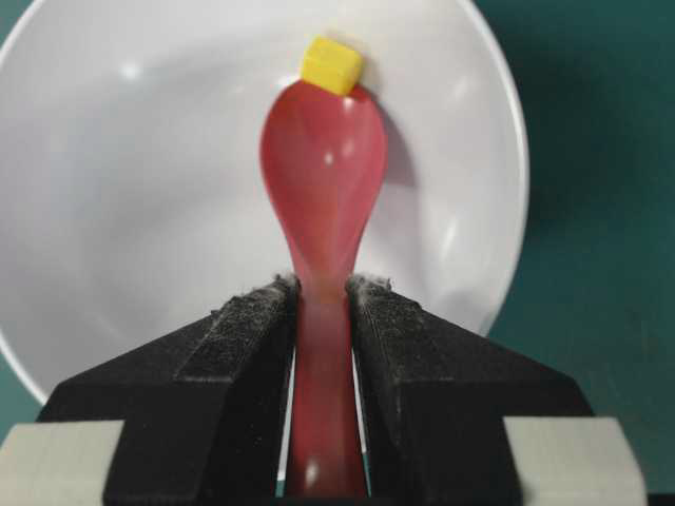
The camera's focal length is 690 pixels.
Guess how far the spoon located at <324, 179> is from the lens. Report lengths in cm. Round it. 18 cm
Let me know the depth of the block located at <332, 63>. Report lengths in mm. 200 mm
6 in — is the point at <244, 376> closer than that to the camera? yes
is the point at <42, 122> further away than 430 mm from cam no
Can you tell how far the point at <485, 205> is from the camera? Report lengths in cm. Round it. 18 cm
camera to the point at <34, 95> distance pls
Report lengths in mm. 202 mm
